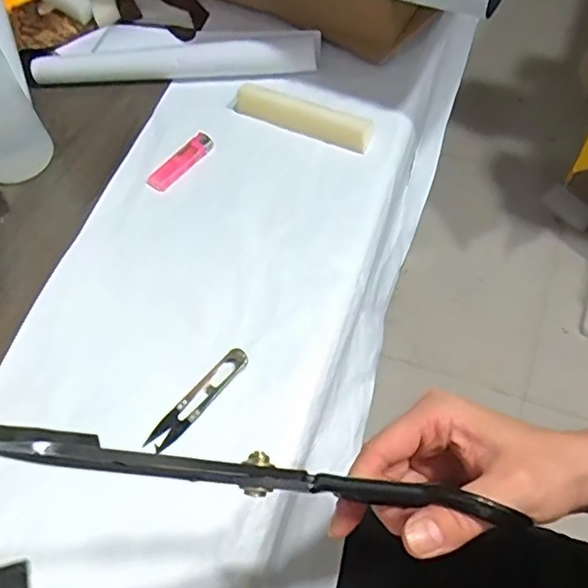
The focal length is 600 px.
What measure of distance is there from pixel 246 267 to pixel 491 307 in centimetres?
93.1

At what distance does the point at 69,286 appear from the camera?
0.541m

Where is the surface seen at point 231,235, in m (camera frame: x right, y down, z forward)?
(-0.058, -0.055, 0.564)

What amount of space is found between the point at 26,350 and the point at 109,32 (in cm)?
39.8

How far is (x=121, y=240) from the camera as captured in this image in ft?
1.858

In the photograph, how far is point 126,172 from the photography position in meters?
0.621

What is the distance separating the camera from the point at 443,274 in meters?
1.374

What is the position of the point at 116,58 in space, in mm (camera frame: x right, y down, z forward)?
(-203, -268, 687)

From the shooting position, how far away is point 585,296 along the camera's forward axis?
1.349 metres

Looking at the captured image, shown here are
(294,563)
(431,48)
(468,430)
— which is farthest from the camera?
(431,48)

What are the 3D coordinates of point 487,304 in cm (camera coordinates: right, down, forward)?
(43.1, 2.3, 134.5)

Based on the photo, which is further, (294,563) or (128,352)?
(128,352)

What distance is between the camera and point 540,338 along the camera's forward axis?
4.312ft

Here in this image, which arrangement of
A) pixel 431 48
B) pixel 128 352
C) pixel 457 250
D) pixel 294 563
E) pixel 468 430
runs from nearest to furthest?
1. pixel 468 430
2. pixel 294 563
3. pixel 128 352
4. pixel 431 48
5. pixel 457 250

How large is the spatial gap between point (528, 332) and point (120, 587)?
1110 millimetres

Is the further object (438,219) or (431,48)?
(438,219)

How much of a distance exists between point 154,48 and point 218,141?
5.89 inches

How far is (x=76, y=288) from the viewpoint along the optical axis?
538 millimetres

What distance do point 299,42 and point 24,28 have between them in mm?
352

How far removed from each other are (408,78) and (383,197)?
0.186 metres

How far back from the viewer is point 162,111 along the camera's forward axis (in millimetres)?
674

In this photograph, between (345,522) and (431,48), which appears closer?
(345,522)

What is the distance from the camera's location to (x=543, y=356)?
1295 mm
